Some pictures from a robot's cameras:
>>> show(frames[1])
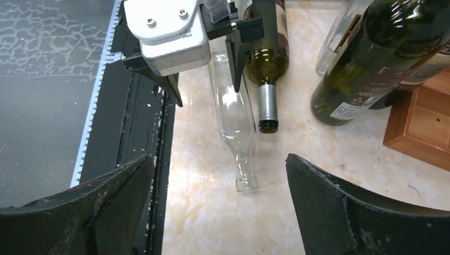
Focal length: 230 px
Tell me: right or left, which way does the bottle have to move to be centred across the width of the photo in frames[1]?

left

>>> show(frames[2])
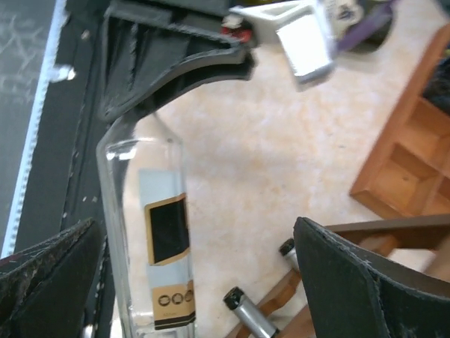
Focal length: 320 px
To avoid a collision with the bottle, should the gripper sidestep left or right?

right

